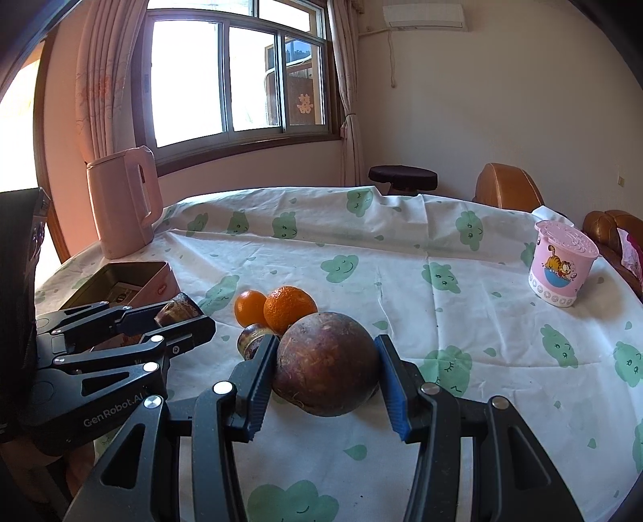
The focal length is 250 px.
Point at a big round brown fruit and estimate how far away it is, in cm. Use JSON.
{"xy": [326, 372], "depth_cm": 8.9}
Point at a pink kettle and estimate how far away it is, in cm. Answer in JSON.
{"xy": [123, 214], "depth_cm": 36.0}
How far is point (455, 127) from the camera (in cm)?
171.1
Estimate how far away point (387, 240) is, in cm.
33.8
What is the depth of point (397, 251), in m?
0.33
